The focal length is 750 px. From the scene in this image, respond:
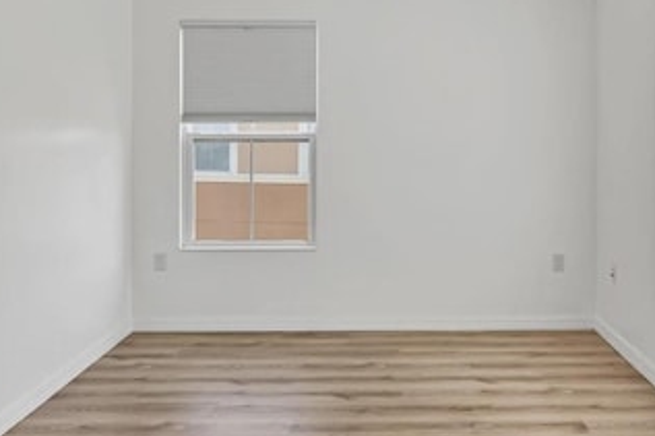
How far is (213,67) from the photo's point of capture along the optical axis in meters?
5.14

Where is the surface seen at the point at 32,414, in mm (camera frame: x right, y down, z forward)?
(-1375, 905, 3831)

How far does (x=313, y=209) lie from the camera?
5.19 m

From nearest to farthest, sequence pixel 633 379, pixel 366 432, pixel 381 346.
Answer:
pixel 366 432 < pixel 633 379 < pixel 381 346

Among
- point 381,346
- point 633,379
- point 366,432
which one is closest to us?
point 366,432

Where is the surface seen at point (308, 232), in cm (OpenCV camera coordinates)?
(-12, 9, 524)

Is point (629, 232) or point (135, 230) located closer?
point (629, 232)

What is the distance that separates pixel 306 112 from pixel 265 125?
0.30m

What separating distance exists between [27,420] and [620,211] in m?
3.39

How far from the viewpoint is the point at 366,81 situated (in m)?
5.04

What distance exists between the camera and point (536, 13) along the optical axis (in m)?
4.93

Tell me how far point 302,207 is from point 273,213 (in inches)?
8.1

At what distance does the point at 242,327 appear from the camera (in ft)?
17.3

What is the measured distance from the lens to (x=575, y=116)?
5.00 meters

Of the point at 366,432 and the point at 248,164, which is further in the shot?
the point at 248,164

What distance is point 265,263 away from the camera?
5235 mm

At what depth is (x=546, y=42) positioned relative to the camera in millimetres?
4946

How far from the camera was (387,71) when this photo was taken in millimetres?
5031

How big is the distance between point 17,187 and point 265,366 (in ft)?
5.56

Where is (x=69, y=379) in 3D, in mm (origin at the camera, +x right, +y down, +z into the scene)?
(-1368, 844, 4321)

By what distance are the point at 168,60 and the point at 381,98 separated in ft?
4.77

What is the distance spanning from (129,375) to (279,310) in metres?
1.18
